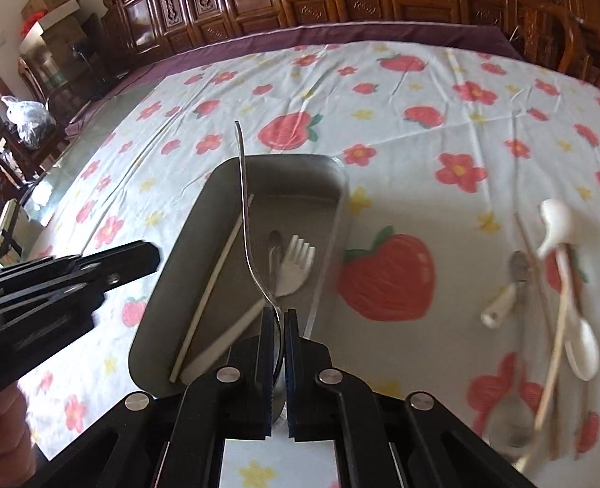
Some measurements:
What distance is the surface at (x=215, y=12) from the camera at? From where the picture was taken, the surface at (x=215, y=12) is about 98.6 cm away.
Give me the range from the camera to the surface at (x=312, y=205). From the viewpoint of this photo, the surface at (x=312, y=205) is 26.9 cm away.
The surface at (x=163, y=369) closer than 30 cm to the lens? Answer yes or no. Yes.
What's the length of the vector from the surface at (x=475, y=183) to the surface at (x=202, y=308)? As the crow flies, the surface at (x=475, y=183) to the surface at (x=202, y=308) is 27.7 cm.
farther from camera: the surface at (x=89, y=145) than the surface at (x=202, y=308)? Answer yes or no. Yes.
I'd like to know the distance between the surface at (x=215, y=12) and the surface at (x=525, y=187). The distance separating the surface at (x=215, y=12) and the surface at (x=525, y=187) is roughly 139.5 cm.
